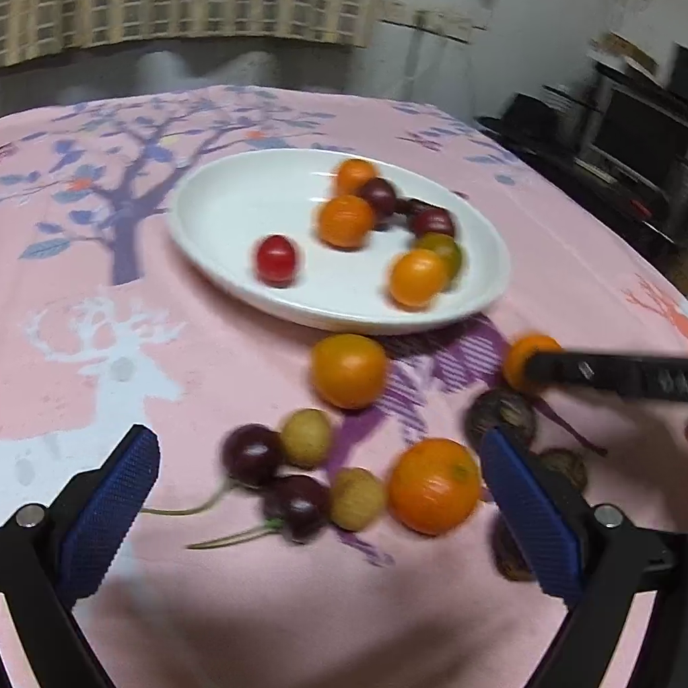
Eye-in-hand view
The way the red cherry tomato at (277, 255) must go, vertically in the frame, to land at the smooth orange fruit at (434, 483) is down.
In this photo, the way the white oval plate at (236, 200) must go, left or right, to reach the smooth orange fruit at (434, 483) is right.
the depth move for the white oval plate at (236, 200) to reach the smooth orange fruit at (434, 483), relative to the camera, is closer
Looking at the image, the white oval plate at (236, 200) is positioned relative to the smooth orange fruit at (434, 483) in this vertical direction: up.
Against the smooth orange fruit at (434, 483), in depth from the camera, the red cherry tomato at (277, 255) is farther.
The smooth orange fruit at (434, 483) sits, compared with the red cherry tomato at (277, 255), to the right in the photo.
Carrying the white oval plate at (236, 200) to the orange tomato at (345, 221) means a horizontal move to the right in the frame.
